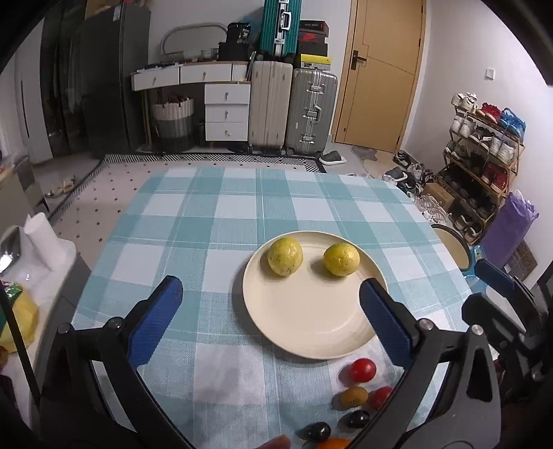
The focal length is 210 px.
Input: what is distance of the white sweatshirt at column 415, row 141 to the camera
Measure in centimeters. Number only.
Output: No white sweatshirt in view.
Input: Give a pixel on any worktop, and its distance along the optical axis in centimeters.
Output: column 193, row 221, 40.7 centimetres
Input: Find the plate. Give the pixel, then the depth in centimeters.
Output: column 304, row 328, 25.9 centimetres
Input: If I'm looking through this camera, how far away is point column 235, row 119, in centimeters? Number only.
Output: 174.8
